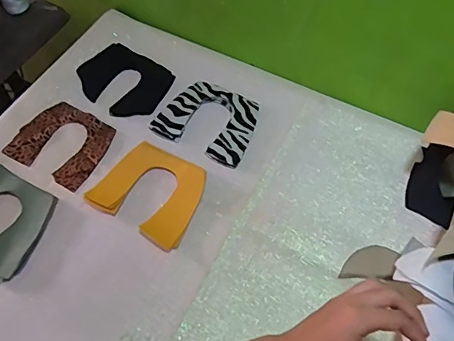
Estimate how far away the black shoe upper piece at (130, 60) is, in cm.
80.0
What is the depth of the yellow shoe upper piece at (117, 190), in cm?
67.7
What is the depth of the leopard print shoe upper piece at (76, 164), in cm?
73.5
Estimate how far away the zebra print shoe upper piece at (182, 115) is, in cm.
74.7
